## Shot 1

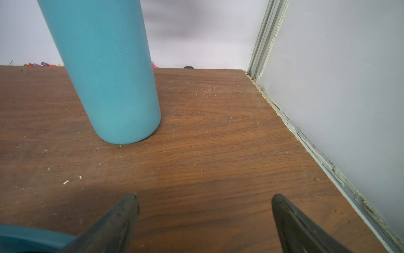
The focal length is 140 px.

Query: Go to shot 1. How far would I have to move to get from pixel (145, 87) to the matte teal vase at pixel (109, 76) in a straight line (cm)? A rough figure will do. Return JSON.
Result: {"answer_cm": 4}
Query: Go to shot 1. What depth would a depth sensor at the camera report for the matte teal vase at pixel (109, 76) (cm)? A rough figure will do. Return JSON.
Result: {"answer_cm": 14}
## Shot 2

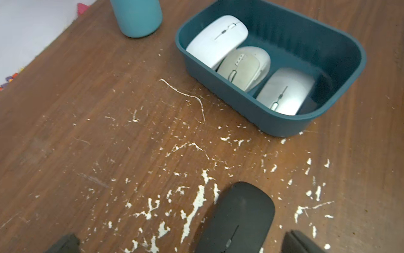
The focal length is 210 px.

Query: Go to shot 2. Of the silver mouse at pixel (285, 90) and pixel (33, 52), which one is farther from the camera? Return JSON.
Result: {"answer": "pixel (33, 52)"}
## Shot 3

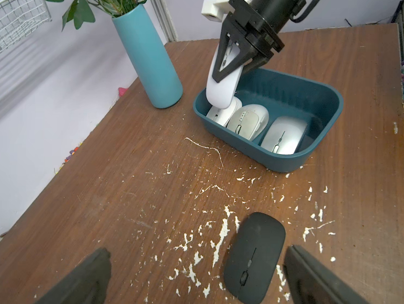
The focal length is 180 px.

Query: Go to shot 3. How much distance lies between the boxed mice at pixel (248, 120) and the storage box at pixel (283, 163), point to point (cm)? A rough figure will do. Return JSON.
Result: {"answer_cm": 11}
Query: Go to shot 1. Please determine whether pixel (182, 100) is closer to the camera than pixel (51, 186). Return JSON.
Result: {"answer": false}
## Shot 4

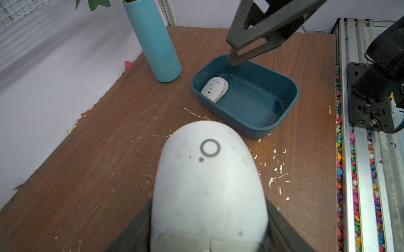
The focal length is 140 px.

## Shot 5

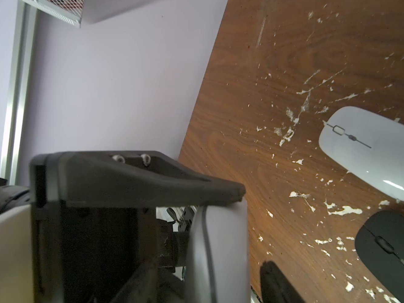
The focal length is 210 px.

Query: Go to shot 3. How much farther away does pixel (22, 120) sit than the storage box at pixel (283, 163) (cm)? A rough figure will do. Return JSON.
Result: {"answer_cm": 15}
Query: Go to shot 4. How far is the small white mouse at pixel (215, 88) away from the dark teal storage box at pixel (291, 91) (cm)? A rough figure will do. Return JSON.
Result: {"answer_cm": 19}
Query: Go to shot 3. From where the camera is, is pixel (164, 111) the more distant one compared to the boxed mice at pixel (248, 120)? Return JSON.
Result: {"answer": true}
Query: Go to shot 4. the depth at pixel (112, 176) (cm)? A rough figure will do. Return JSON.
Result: {"answer_cm": 35}
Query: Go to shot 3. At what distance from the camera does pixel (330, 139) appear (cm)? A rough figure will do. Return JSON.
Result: {"answer_cm": 33}
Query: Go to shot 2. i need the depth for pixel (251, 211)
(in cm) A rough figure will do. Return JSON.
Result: {"answer_cm": 25}
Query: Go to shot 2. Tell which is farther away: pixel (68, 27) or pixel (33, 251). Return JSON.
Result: {"answer": "pixel (68, 27)"}
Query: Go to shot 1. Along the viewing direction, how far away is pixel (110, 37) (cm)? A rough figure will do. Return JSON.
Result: {"answer_cm": 12}
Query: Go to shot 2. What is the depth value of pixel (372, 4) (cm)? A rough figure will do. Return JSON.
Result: {"answer_cm": 44}
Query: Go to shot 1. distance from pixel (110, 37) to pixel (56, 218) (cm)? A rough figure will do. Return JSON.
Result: {"answer_cm": 18}
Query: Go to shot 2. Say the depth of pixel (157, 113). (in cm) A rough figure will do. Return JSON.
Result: {"answer_cm": 35}
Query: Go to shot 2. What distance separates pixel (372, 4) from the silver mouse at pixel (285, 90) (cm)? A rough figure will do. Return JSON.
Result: {"answer_cm": 29}
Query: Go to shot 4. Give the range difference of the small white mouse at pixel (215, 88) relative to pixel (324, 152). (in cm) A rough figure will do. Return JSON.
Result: {"answer_cm": 10}
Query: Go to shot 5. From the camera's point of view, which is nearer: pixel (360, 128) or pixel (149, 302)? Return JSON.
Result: {"answer": "pixel (149, 302)"}
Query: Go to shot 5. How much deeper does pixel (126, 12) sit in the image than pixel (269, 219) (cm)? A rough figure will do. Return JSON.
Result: {"answer_cm": 17}
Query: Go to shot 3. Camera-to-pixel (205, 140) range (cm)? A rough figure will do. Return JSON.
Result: {"answer_cm": 41}
